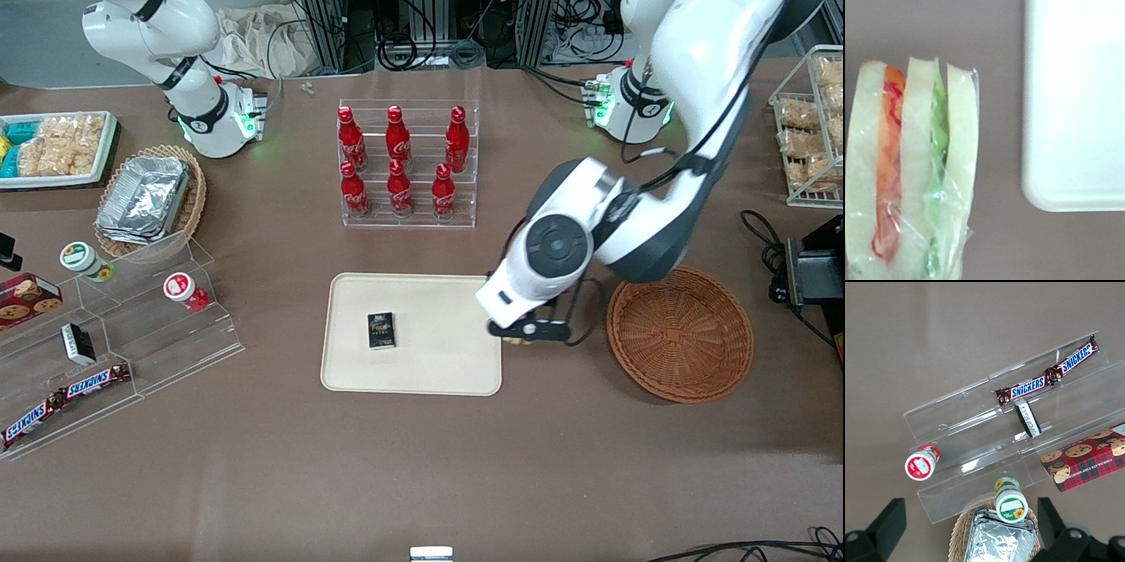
[request] Next: the point at x=1053, y=3 or the point at x=917, y=276, which is closer to the camera? Tell me briefly.
[reply] The point at x=917, y=276, it seems.
[request] Next: the point at x=1105, y=157 or the sandwich at x=910, y=182, which is closer to the camera? Tell me briefly.
[reply] The sandwich at x=910, y=182, it seems.
[request] Next: the point at x=928, y=64 or the point at x=1076, y=101, which is closer to the camera? Tell me briefly.
[reply] The point at x=928, y=64, it seems.
[request] Camera-to-point at x=1105, y=60 range? Tell me briefly.
[reply] 36.6 cm.
[request] Depth estimate for the point at x=847, y=42, please. Tell me briefly.
[reply] 36.0 cm or so.
